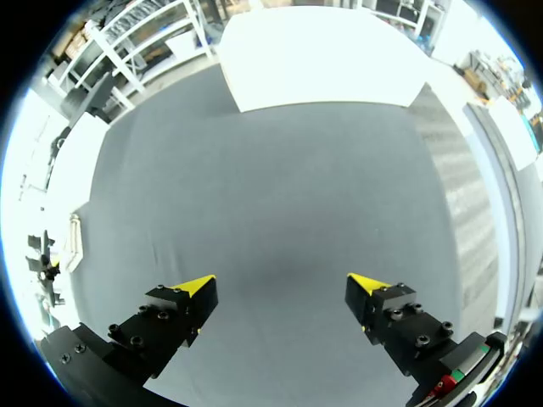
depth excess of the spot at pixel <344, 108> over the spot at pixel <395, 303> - 22.7 centimetres
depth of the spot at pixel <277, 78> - 23.6 centimetres
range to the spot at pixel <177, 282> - 24.7 centimetres
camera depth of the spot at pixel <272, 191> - 26.6 centimetres
